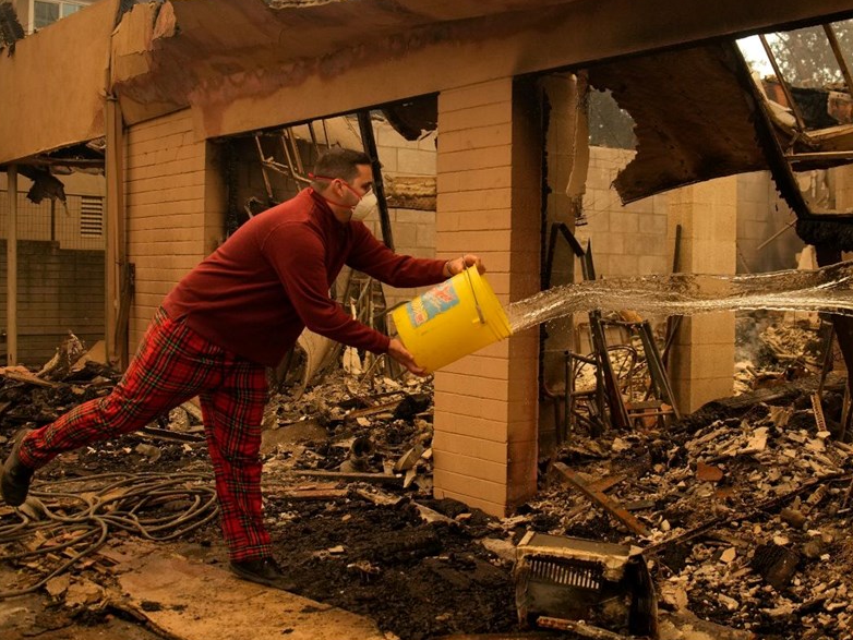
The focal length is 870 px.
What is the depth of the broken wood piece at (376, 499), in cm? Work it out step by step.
Endpoints: (351, 491), (408, 501)
Actual size ≈ 35.4 cm
Size in the image = sqrt((408 - 351)^2 + (501 - 491)^2) = 58 px
Distance from the camera = focal length * actual size / size in the image = 870 * 35.4 / 58 = 531.0 cm
